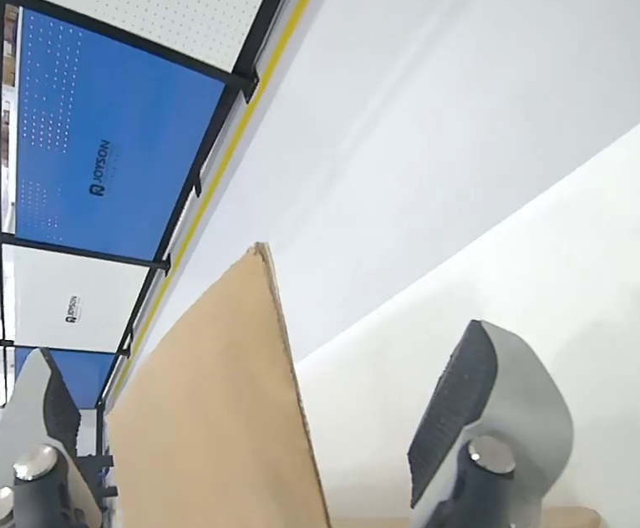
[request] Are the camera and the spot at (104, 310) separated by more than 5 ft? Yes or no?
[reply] Yes.
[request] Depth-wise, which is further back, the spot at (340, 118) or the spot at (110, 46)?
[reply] The spot at (110, 46).
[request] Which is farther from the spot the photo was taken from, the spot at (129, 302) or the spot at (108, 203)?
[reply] The spot at (129, 302).
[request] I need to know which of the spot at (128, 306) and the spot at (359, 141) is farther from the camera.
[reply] The spot at (128, 306).
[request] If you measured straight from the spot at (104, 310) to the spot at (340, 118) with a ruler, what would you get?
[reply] 8.2 ft.
